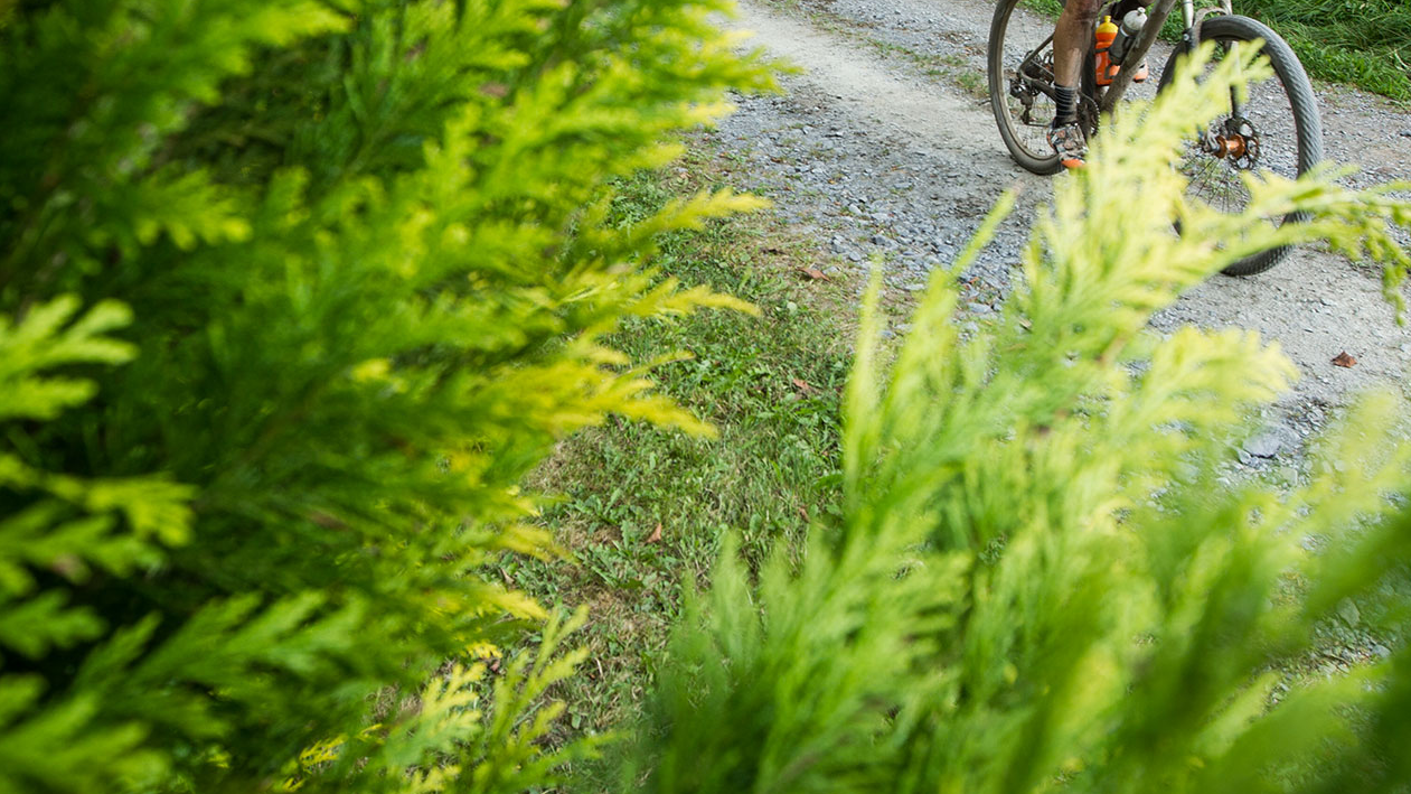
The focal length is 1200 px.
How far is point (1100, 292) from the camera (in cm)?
127.7
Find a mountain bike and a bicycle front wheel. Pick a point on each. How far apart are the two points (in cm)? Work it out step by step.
Mountain bike: at (1122, 66), depth ~ 378.5 cm
Bicycle front wheel: at (1249, 127), depth ~ 348.8 cm
Difference across the image ~ 34.7 cm
Depth difference = 378.5 - 348.8 = 29.7 cm
Straight-line distance = sqrt(difference across the image**2 + depth difference**2) = sqrt(34.7**2 + 29.7**2) = 45.7 cm
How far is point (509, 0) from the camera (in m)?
1.211
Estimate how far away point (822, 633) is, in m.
1.135
